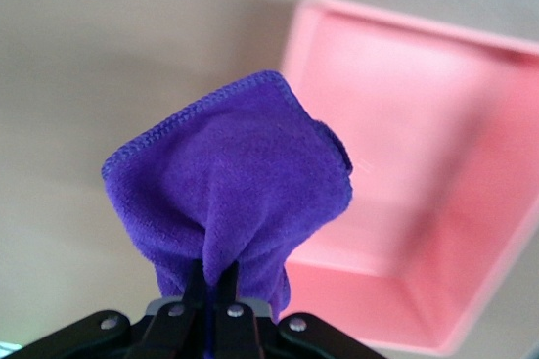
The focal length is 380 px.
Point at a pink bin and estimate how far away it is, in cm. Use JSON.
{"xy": [435, 202], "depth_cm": 43.7}
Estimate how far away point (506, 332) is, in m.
0.53
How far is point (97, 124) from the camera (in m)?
0.40
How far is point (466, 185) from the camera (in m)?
0.41
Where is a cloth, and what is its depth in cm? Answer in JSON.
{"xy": [230, 183], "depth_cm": 15.8}
